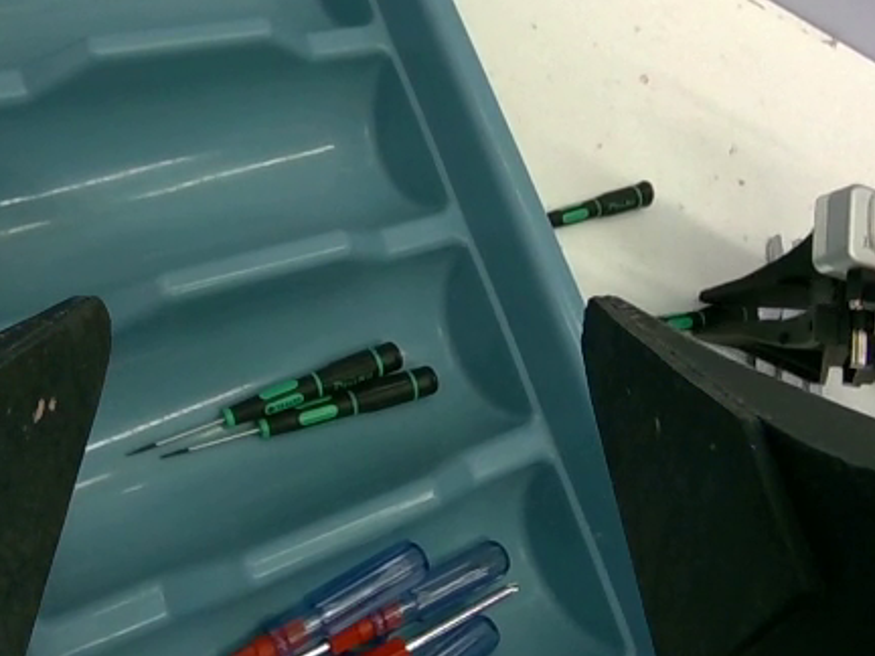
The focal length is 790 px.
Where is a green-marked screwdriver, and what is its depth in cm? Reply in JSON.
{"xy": [383, 357], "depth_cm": 42.4}
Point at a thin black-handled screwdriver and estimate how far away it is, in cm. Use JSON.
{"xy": [412, 385], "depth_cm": 42.4}
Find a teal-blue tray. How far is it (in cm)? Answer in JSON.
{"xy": [146, 51], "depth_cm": 38.0}
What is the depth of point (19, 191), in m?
0.40
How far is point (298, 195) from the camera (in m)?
0.45
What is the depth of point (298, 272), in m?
0.38
